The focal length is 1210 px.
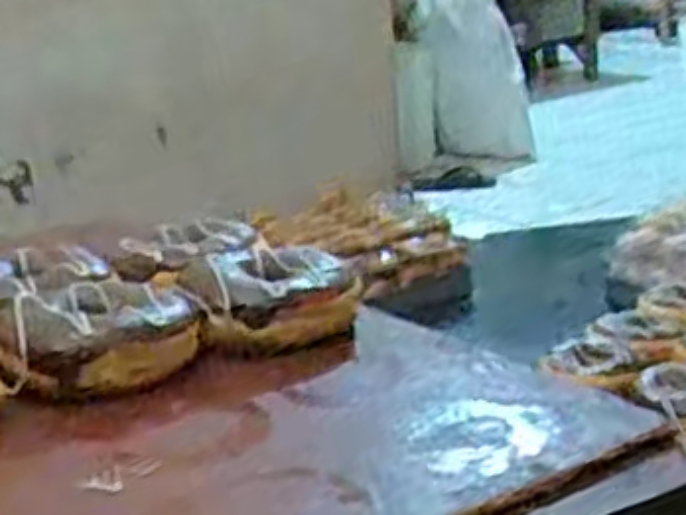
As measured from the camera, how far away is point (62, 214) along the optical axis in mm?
2372

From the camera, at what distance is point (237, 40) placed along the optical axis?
7.915 feet

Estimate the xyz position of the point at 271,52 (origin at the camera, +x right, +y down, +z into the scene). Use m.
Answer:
(-0.145, -0.414, 2.443)

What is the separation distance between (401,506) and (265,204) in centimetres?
210.0

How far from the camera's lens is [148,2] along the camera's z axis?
233.5cm

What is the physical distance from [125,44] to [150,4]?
3.56 inches

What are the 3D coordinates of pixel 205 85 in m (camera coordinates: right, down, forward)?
(-0.273, -0.342, 2.425)

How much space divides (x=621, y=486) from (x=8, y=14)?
1885mm

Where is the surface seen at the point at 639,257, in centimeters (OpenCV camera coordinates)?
(52.6, 0.0, 212.4)

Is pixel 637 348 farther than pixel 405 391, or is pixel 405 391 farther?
pixel 637 348

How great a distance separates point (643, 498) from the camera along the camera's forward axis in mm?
457

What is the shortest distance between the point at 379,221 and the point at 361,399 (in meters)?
2.009

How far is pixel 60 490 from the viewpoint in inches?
18.51

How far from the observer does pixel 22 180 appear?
2.319m

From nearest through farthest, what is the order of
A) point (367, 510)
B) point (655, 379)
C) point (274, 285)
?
point (367, 510)
point (274, 285)
point (655, 379)

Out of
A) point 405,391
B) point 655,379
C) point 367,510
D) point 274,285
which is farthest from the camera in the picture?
point 655,379

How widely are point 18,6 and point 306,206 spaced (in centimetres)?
71.3

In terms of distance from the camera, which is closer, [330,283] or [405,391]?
[405,391]

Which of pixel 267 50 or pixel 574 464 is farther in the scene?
pixel 267 50

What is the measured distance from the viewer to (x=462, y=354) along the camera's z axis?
0.608 meters

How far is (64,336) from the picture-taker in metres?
0.557

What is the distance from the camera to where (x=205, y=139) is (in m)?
2.458

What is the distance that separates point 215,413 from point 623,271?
1.717m
